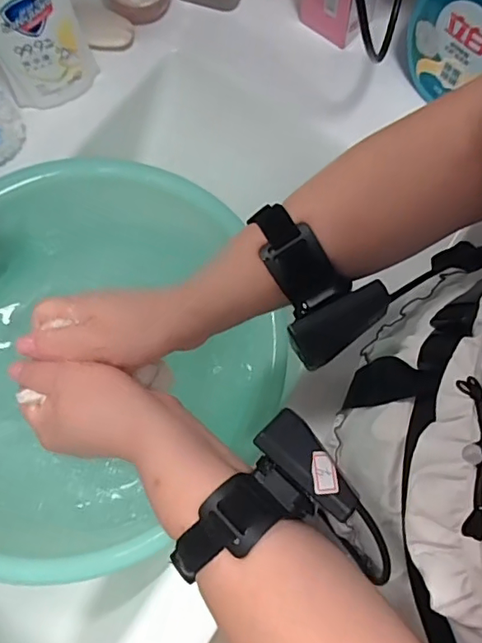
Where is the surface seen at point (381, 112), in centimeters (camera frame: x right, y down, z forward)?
(14.7, -21.8, 54.7)

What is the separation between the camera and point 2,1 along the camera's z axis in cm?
42.8

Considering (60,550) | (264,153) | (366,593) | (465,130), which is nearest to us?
(366,593)

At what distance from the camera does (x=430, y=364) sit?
1.097 ft

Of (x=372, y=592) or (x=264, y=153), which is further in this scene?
(x=264, y=153)

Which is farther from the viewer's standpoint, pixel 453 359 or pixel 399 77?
pixel 399 77

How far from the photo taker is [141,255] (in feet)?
1.90

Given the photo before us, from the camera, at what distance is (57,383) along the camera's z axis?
337 mm

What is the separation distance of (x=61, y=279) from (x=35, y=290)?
2.9 centimetres

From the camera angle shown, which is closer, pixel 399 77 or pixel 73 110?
pixel 399 77

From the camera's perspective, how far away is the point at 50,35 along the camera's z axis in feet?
1.56

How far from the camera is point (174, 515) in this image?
29.1cm

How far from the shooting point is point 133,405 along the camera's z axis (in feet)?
1.04

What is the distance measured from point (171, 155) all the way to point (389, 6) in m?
0.29

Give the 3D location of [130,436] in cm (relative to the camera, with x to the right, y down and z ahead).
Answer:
(-6.4, 6.8, 31.1)

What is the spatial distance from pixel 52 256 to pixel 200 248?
0.507 ft

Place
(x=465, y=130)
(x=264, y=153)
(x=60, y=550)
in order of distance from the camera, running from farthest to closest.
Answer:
(x=264, y=153) → (x=60, y=550) → (x=465, y=130)

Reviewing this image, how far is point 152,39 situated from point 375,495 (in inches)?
19.89

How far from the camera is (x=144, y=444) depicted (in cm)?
30.7

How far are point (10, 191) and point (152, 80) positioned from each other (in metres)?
0.20

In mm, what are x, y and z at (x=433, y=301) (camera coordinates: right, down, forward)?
(142, -15, 380)

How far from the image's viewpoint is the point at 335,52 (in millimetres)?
560
